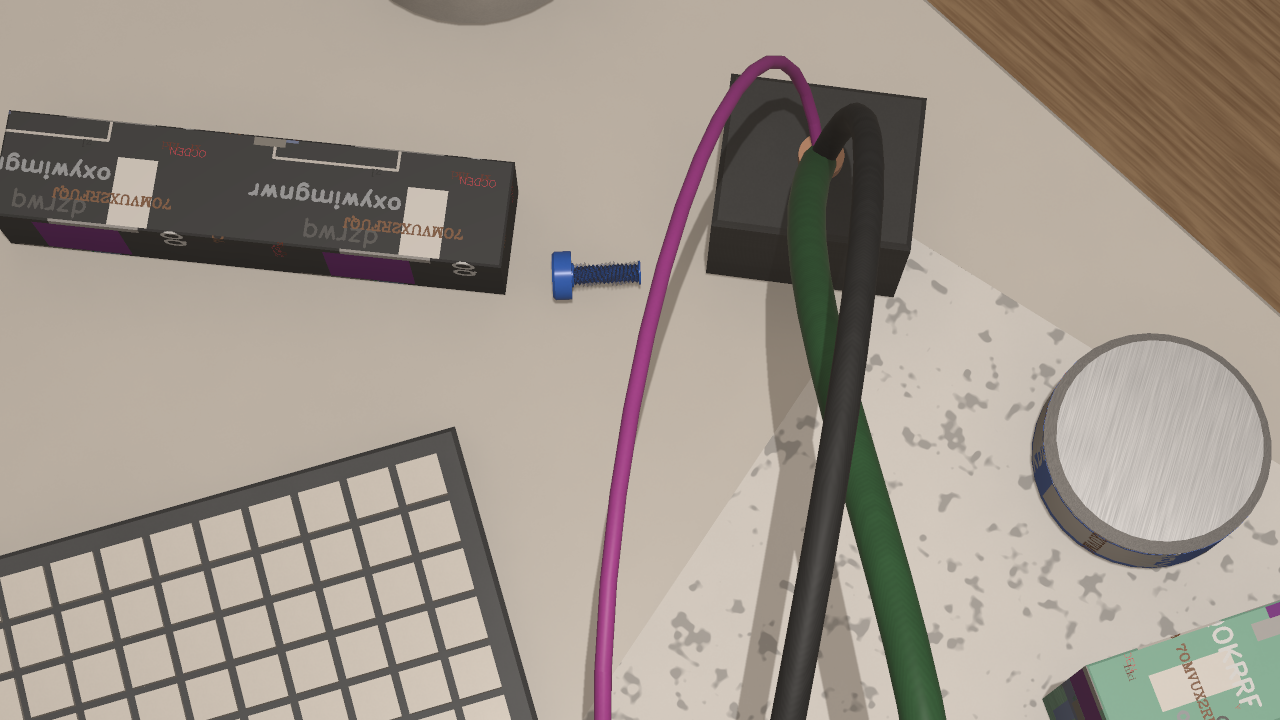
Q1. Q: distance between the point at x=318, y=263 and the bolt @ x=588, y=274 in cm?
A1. ~10.5 centimetres

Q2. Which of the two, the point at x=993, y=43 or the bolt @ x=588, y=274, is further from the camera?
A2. the point at x=993, y=43

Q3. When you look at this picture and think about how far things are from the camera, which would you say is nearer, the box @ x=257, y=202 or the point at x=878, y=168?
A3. the point at x=878, y=168

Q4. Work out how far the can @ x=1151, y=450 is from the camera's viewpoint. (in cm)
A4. ~85.6 centimetres

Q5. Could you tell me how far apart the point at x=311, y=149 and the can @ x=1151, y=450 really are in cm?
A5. ~33.7 centimetres

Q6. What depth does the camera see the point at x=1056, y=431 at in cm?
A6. ~85.8 centimetres

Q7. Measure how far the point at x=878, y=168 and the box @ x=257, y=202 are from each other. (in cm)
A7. ~27.7 centimetres

